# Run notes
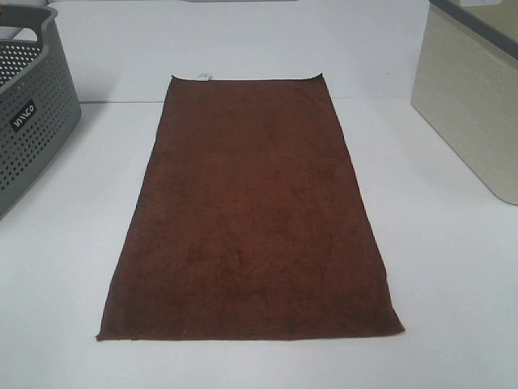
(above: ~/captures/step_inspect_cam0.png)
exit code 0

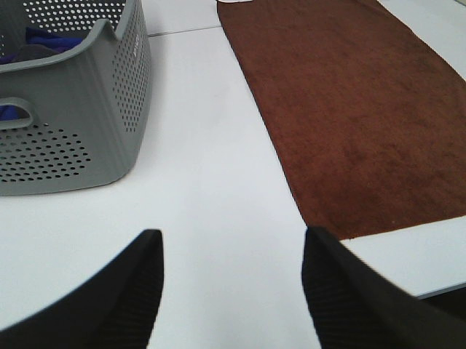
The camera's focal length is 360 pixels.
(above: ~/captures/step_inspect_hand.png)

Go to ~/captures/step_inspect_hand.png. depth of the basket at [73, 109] That's 13.7 inches.
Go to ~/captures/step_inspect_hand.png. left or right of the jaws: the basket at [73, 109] Easy: left.
